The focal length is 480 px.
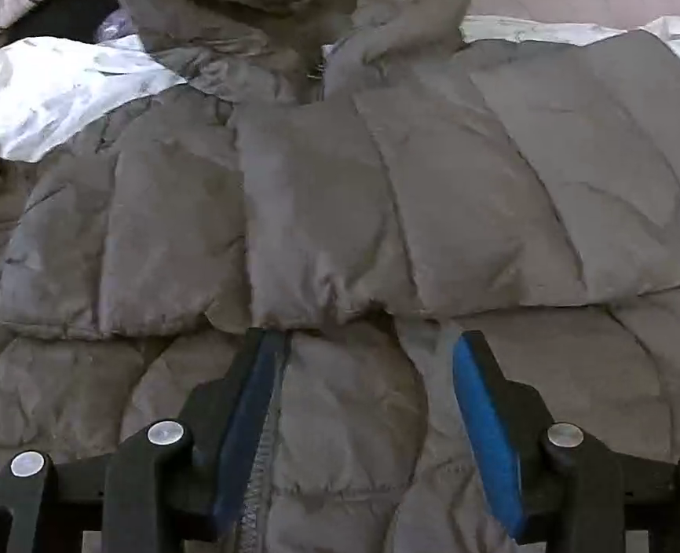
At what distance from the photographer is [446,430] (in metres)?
0.169

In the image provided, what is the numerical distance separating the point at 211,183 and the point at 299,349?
8.7cm

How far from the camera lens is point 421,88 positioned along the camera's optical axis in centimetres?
28.0

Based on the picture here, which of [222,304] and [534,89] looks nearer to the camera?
[222,304]

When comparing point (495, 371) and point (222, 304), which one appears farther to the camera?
point (222, 304)

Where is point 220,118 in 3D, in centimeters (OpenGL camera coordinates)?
(-8.9, 11.4, -33.3)

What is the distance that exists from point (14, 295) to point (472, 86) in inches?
11.39

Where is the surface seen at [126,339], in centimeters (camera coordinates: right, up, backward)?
(-10.0, -3.2, -21.0)

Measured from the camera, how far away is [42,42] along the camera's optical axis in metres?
0.489

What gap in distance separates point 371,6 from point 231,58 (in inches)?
4.82

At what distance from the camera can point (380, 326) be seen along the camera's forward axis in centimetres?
20.0

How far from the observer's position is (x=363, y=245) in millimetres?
191

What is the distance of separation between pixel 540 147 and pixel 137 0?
32.6cm

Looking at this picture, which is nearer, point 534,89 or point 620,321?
point 620,321

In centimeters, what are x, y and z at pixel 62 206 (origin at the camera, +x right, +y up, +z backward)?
(-14.2, 3.2, -21.6)

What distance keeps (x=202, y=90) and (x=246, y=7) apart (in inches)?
3.15

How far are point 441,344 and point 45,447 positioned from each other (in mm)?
179

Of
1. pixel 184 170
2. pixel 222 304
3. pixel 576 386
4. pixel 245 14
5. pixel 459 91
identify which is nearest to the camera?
pixel 576 386

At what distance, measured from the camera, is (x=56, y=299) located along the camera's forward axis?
206 millimetres

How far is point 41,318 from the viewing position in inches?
8.25

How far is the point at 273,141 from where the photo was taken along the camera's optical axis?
0.243 metres

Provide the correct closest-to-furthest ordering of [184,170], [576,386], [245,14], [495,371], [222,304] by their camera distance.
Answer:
[495,371], [576,386], [222,304], [184,170], [245,14]

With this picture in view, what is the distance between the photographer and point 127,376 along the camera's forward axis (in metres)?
0.201
